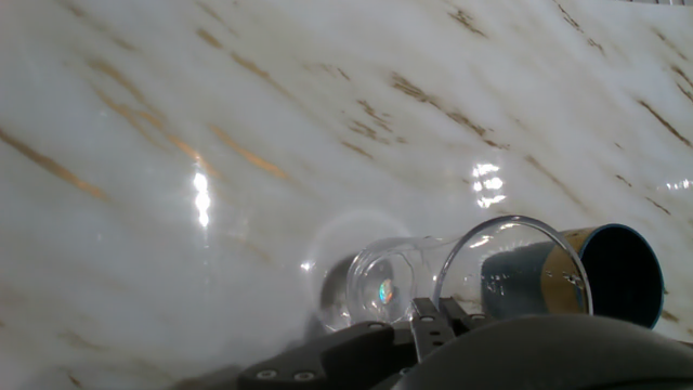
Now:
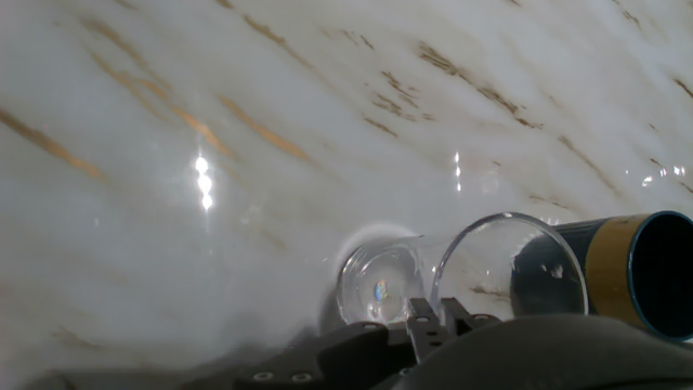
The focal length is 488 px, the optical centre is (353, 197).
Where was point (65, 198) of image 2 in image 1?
[72, 217]
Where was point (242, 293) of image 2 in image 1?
[228, 300]
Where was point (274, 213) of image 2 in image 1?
[258, 229]
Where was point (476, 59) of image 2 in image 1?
[446, 86]
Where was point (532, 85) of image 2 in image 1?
[499, 109]
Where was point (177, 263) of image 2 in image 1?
[170, 274]
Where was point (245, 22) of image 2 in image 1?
[233, 59]
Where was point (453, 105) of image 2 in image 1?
[424, 129]
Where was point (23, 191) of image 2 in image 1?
[35, 211]
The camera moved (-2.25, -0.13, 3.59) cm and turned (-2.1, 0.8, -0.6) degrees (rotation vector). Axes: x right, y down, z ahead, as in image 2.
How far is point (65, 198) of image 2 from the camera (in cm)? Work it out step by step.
In image 1: (72, 217)
Lens distortion: small
Without the rotation = (72, 217) rotated by (2.1, -0.8, 0.6) degrees = (63, 196)
Disparity in x = 63 − 65 = -2 px, too small to triangulate
Depth ≈ 27.7 cm
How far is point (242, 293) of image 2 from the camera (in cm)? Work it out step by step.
In image 1: (228, 300)
Lens distortion: small
Without the rotation = (228, 300) rotated by (2.1, -0.8, 0.6) degrees = (221, 280)
Disparity in x = 221 − 242 = -21 px
Pixels from centre = 221 − 353 = -132 px
Depth = (focal length × move right − pixels from centre × move ahead) / disparity = (488 × (-2.25) − (-132) × 3.59) / (-21) = (-1098 − (-473.88)) / (-21) = -624.12 / (-21) = 29.7 cm
